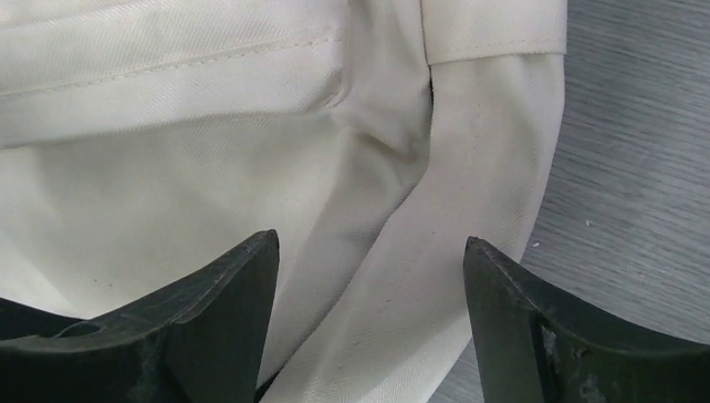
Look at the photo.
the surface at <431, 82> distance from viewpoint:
7 in
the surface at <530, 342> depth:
3 in
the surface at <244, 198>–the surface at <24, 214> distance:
4 in
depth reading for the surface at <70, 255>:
9 in
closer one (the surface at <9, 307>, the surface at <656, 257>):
the surface at <9, 307>
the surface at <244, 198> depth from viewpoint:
8 in
